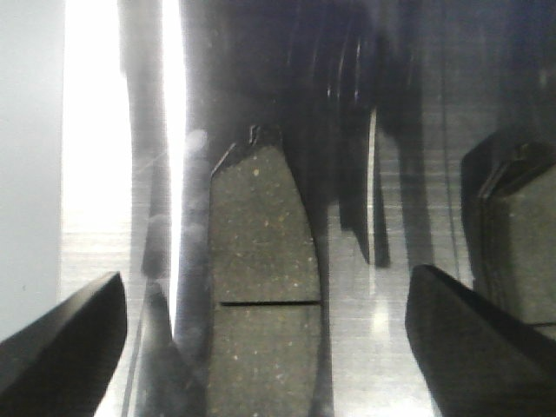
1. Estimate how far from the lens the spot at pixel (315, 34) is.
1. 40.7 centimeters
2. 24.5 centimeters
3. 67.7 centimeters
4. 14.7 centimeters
4
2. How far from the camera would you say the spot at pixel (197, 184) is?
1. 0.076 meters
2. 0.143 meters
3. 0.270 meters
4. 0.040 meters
2
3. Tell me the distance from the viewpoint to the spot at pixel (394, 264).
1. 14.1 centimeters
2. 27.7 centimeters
1
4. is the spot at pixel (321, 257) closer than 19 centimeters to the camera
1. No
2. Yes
2
